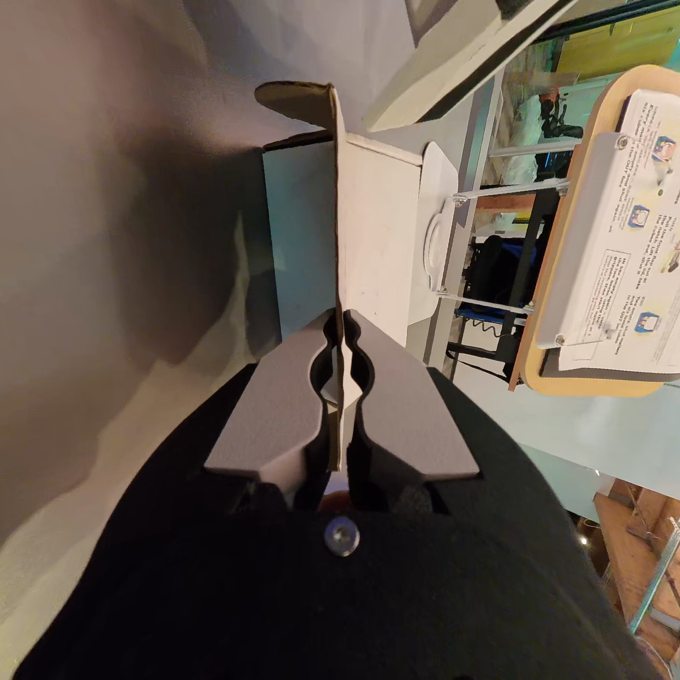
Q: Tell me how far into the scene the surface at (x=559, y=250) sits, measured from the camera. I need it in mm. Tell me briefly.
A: The z-distance from the camera to the surface at (x=559, y=250) is 305 millimeters.
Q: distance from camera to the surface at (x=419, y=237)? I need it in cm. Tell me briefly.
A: The camera sees the surface at (x=419, y=237) at a depth of 37.1 centimeters.
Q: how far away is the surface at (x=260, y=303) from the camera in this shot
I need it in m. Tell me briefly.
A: The distance between the lens and the surface at (x=260, y=303) is 0.181 meters.
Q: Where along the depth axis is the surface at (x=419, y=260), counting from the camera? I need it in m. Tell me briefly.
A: From the lens, the surface at (x=419, y=260) is about 0.388 meters away.
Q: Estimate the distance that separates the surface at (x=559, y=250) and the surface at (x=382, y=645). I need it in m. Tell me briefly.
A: The surface at (x=559, y=250) and the surface at (x=382, y=645) sit about 0.376 meters from each other.
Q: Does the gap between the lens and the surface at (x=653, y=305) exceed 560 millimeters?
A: nope
